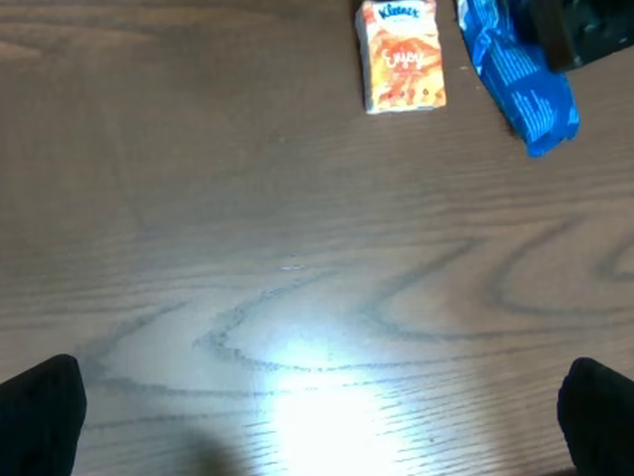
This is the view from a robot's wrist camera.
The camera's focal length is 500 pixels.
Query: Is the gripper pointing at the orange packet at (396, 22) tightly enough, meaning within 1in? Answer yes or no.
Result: No.
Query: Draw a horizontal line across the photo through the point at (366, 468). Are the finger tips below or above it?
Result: Above.
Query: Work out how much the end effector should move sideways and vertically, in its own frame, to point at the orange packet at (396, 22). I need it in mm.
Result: right 53, up 36
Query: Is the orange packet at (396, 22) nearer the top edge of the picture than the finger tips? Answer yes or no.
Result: Yes.
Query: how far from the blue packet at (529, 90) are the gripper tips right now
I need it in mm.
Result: 321
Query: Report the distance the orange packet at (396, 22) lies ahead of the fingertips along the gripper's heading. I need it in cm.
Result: 28.9
